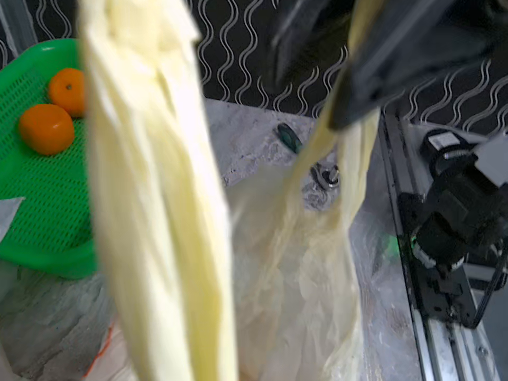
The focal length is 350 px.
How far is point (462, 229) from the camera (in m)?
0.411
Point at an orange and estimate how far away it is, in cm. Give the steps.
Position in the image: (44, 124)
Edge pixels: (24, 140), (70, 117)
Apparent size = √((70 − 24)² + (140 − 117)²) = 51 px
Physical size ≈ 7.4 cm
Depth = focal length × physical size ÷ apparent size = 350 × 7.4 ÷ 51 = 50.8 cm
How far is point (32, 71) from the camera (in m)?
0.569
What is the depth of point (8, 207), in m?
0.271
